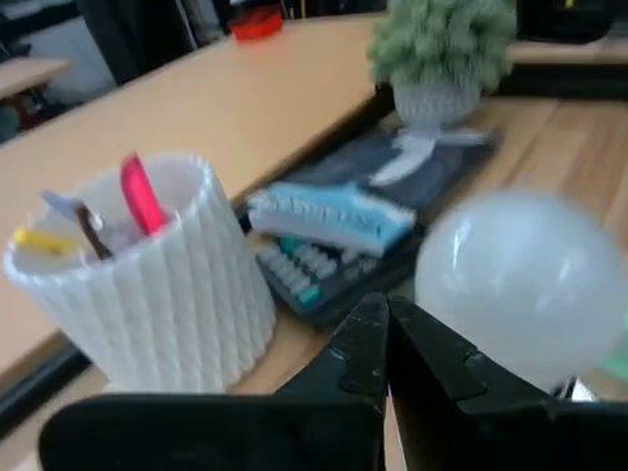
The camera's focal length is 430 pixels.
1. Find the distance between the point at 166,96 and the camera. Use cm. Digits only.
87.9
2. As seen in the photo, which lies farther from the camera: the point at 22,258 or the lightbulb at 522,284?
point at 22,258
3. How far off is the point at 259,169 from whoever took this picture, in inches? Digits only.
20.2
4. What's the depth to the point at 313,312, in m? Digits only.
0.264
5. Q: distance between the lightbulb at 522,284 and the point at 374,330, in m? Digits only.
0.049
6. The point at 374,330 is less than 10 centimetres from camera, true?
yes
